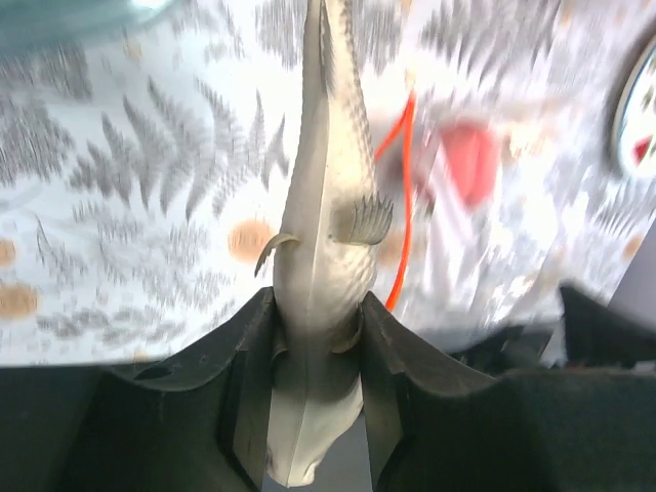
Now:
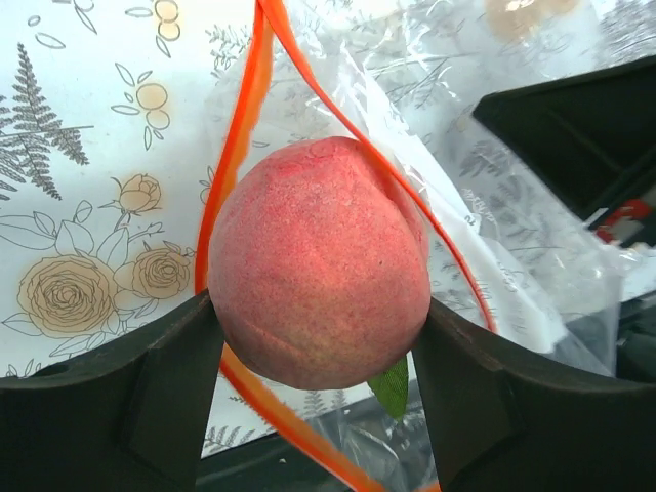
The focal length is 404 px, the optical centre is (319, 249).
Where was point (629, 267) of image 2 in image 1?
[524, 302]
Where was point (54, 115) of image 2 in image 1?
[283, 150]
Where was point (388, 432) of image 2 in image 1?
hidden
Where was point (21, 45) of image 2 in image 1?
[284, 115]
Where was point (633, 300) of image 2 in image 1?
[519, 326]
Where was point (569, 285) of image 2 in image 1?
[488, 303]
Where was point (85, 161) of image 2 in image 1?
[286, 176]
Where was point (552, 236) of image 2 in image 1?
[489, 273]
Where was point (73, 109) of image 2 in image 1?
[292, 149]
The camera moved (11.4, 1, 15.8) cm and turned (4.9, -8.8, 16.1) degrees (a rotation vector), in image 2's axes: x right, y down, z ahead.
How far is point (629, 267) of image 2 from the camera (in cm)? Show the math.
Same point in image 1: (524, 302)
Lens distortion: small
Corrected for the turn = (524, 302) rotated by (-4.9, 8.8, -16.1) degrees = (624, 269)
Parallax in x = 624 − 629 = -5 px, too small to triangulate
Estimated depth ≈ 34.2 cm
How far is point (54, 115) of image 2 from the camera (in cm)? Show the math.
Same point in image 1: (283, 150)
Lens distortion: small
Corrected for the turn = (283, 150) rotated by (-4.9, 8.8, -16.1) degrees = (324, 191)
Parallax in x = 324 − 54 = 270 px
Pixels from centre = 324 − 319 = 5 px
Depth = (focal length × move right − pixels from centre × move ahead) ÷ parallax = (404 × 11.4 − 5 × 15.8) ÷ 270 = (4605.6 − 79) ÷ 270 = 4526.6 ÷ 270 = 16.8 cm
